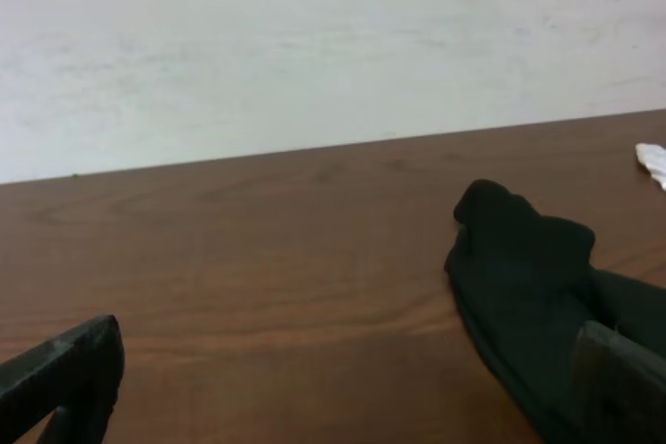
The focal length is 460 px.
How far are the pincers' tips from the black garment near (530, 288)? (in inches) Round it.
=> Around 10 in to the black garment near (530, 288).
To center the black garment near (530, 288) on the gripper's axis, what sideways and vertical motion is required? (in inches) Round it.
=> Move 5 in to the right and 5 in down.
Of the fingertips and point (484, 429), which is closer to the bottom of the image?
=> Point (484, 429) is nearer the bottom of the image than the fingertips.
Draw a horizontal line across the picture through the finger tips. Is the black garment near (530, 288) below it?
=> No.
